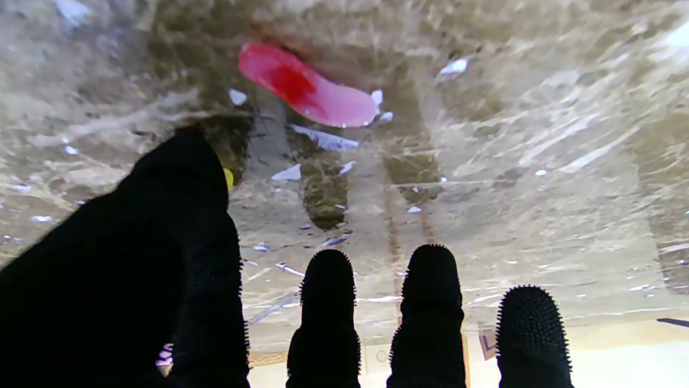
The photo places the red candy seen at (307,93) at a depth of 0.09 m.
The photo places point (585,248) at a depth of 0.21 m.
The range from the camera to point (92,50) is 0.08 m.
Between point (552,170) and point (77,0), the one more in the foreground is point (77,0).
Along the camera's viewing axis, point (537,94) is 0.11 m out.
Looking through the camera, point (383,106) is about 0.10 m away.
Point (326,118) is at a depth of 0.09 m.
